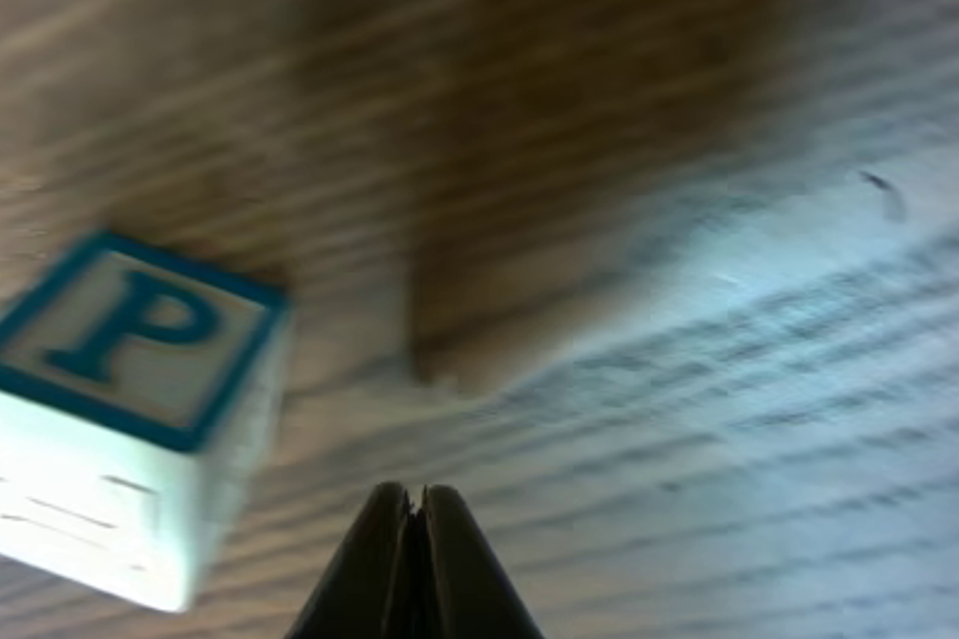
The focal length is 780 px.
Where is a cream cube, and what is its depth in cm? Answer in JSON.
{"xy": [112, 391], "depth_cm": 8.5}
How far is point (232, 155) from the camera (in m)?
0.096
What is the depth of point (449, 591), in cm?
6.6
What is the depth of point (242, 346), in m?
0.096
